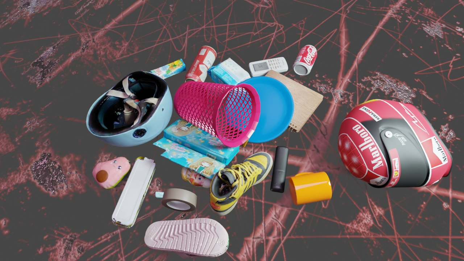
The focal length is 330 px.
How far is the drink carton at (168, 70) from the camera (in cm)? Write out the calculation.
Edge pixels: (150, 72), (182, 59)
Actual size across the line of sight ≈ 12.5 cm
Apparent size = √((182 − 150)² + (72 − 59)²) = 35 px
Depth = focal length × actual size / apparent size = 330 × 12.5 / 35 = 117.9 cm
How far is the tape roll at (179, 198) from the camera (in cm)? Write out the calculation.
Edge pixels: (162, 197), (196, 202)
Actual size across the line of sight ≈ 9.4 cm
Apparent size = √((196 − 162)² + (202 − 197)²) = 34 px
Depth = focal length × actual size / apparent size = 330 × 9.4 / 34 = 91.2 cm
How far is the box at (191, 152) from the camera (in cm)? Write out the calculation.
Edge pixels: (163, 129), (230, 161)
Actual size across the line of sight ≈ 22.0 cm
Apparent size = √((230 − 163)² + (161 − 129)²) = 74 px
Depth = focal length × actual size / apparent size = 330 × 22.0 / 74 = 98.1 cm
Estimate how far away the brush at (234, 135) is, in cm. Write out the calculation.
Edge pixels: (217, 137), (248, 137)
Actual size across the line of sight ≈ 9.7 cm
Apparent size = 248 − 217 = 31 px
Depth = focal length × actual size / apparent size = 330 × 9.7 / 31 = 103.3 cm
